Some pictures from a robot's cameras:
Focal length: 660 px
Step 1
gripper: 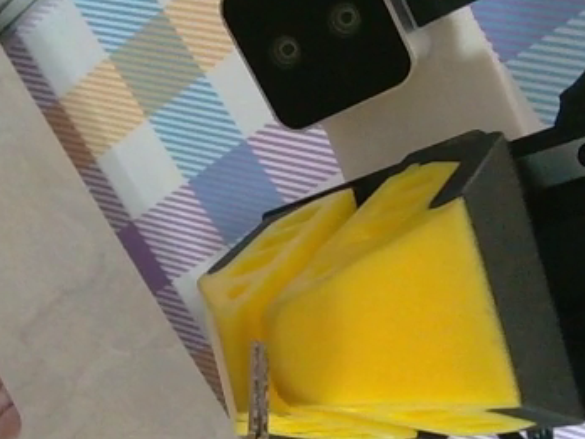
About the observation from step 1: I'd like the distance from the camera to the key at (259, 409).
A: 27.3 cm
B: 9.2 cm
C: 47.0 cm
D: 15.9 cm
B
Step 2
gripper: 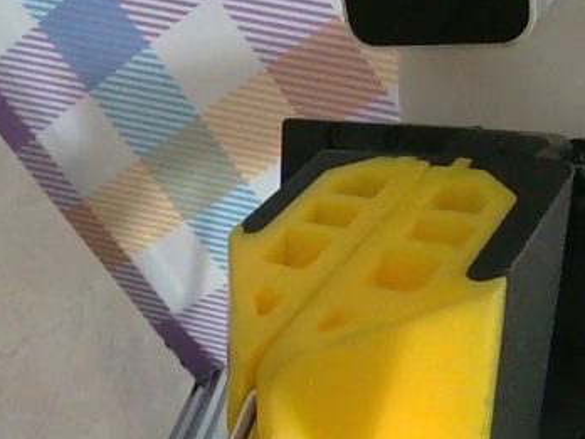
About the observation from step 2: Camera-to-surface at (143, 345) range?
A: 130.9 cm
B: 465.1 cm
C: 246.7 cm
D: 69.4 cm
D
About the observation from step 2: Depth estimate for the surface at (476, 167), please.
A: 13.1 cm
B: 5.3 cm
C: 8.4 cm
A
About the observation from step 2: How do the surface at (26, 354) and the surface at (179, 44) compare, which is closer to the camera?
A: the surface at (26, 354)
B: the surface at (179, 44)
A
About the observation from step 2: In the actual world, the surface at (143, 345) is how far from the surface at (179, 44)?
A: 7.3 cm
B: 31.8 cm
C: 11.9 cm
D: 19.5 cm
B
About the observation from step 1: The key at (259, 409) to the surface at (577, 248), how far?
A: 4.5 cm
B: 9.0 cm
B
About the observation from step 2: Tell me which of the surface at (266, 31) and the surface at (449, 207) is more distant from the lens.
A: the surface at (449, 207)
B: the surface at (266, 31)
B
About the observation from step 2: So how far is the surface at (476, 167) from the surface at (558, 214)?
1.9 cm
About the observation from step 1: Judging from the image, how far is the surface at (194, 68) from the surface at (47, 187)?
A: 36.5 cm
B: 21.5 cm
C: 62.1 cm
B
